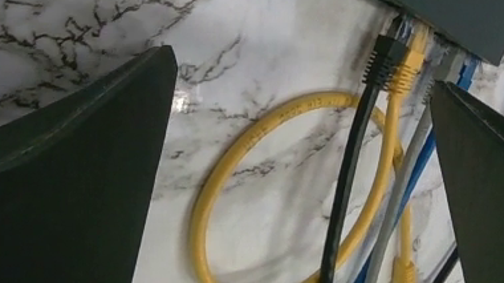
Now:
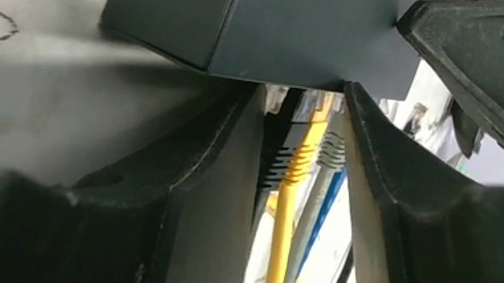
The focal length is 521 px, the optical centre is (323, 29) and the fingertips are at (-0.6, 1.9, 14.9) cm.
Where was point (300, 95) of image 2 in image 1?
[400, 22]
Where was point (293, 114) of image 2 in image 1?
[395, 34]
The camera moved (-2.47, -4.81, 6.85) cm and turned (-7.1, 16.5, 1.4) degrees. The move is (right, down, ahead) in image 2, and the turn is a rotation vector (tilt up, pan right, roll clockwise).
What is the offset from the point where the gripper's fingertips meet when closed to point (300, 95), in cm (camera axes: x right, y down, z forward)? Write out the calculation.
Match in image 1: (400, 22)
Lens distortion: small
Without the rotation = (400, 22) rotated by (7.1, -16.5, -1.4) degrees = (248, -43)
Parallax in y = -43 − 95 = -138 px
Pixels from centre = -43 − 29 = -72 px
Depth = (focal length × move down − pixels from centre × move ahead) ÷ parallax = (521 × (-4.81) − (-72) × 6.85) ÷ (-138) = (-2506.01 − (-493.2)) ÷ (-138) = -2012.81 ÷ (-138) = 14.6 cm
Right of the camera = (x − centre x) × depth ÷ focal length = (300 − 323) × 14.6 ÷ 521 = -0.6 cm
Down from the camera = (y − centre y) × depth ÷ focal length = (95 − 29) × 14.6 ÷ 521 = 1.8 cm
Offset = (right, down, depth) − fingertips = (-0.6, 1.8, 14.6) − (-0.6, 1.9, 14.9) = (0.0, -0.1, -0.3) cm
Would the fingertips close on that exact spot? yes
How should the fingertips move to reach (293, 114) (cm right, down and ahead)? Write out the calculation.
Match in image 1: (395, 34)
Lens distortion: small
Without the rotation = (395, 34) rotated by (7.1, -16.5, -1.4) degrees = (243, -31)
Parallax in y = -31 − 114 = -145 px
Pixels from centre = -31 − 29 = -60 px
Depth = (focal length × move down − pixels from centre × move ahead) ÷ parallax = (521 × (-4.81) − (-60) × 6.85) ÷ (-145) = (-2506.01 − (-411)) ÷ (-145) = -2095.01 ÷ (-145) = 14.4 cm
Right of the camera = (x − centre x) × depth ÷ focal length = (293 − 323) × 14.4 ÷ 521 = -0.8 cm
Down from the camera = (y − centre y) × depth ÷ focal length = (114 − 29) × 14.4 ÷ 521 = 2.3 cm
Offset = (right, down, depth) − fingertips = (-0.8, 2.3, 14.4) − (-0.6, 1.9, 14.9) = (-0.2, 0.4, -0.5) cm
Would the fingertips close on that exact spot? yes
